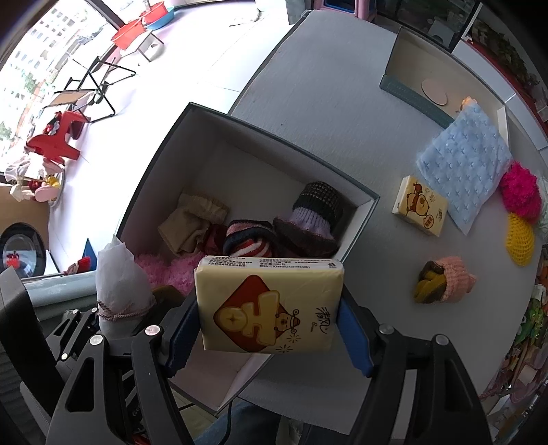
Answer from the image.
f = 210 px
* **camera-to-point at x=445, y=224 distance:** 0.220 m
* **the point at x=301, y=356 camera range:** 0.249 m
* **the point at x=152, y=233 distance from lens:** 0.245 m
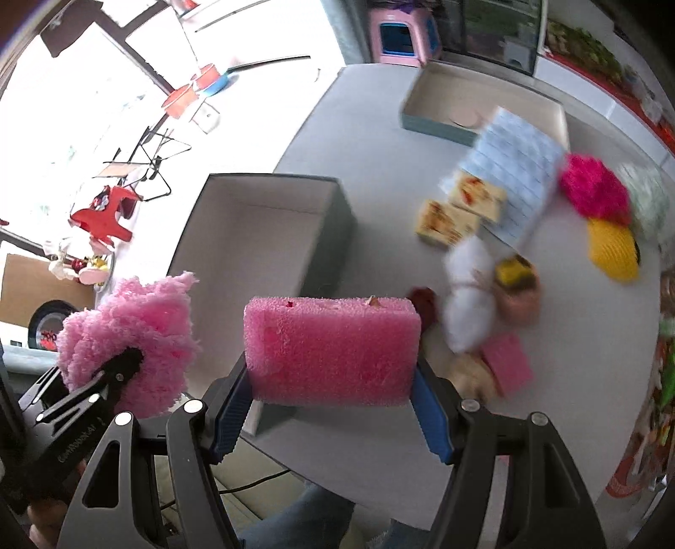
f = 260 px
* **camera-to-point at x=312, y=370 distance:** 0.100 m
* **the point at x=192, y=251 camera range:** 0.321 m
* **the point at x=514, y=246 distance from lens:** 0.277 m
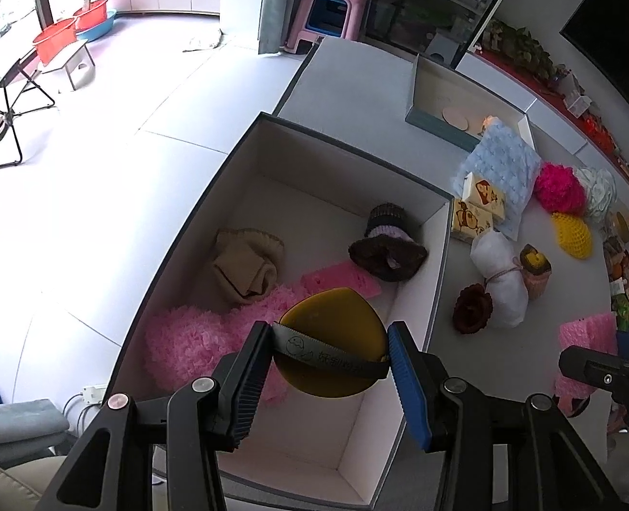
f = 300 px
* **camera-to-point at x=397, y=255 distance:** 0.261 m
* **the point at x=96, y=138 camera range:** 0.943 m
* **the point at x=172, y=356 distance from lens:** 0.182 m
